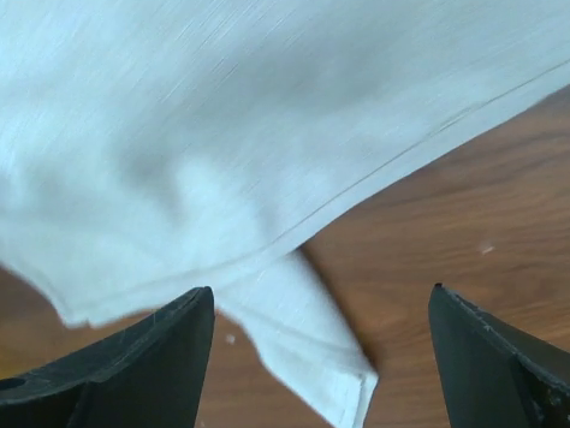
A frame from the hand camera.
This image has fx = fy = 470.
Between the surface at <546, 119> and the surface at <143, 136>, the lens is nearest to the surface at <546, 119>.
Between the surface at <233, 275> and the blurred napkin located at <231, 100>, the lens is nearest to the blurred napkin located at <231, 100>.
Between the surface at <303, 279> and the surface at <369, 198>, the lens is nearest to the surface at <369, 198>.
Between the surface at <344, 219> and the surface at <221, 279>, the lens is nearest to the surface at <344, 219>.
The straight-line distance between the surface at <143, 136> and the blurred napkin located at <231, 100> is 4.8 centimetres.
